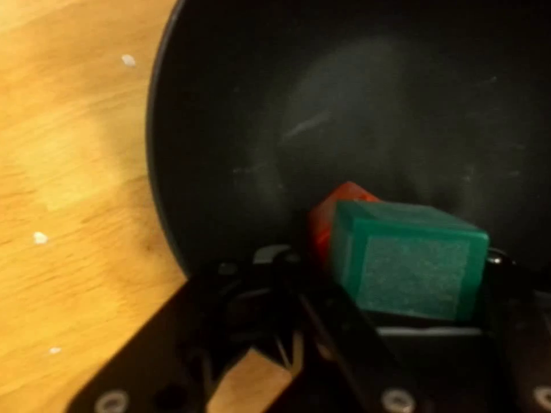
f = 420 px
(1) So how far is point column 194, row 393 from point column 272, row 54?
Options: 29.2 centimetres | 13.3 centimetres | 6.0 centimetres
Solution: 13.3 centimetres
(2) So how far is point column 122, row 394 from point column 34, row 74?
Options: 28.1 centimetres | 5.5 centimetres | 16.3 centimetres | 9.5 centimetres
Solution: 16.3 centimetres
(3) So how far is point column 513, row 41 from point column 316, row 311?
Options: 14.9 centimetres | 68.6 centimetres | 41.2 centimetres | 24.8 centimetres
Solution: 14.9 centimetres
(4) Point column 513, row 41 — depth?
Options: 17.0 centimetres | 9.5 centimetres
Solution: 17.0 centimetres
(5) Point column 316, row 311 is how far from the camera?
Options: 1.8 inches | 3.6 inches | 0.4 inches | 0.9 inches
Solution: 3.6 inches
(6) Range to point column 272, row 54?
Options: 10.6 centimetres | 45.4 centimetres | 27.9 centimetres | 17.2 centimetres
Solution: 17.2 centimetres
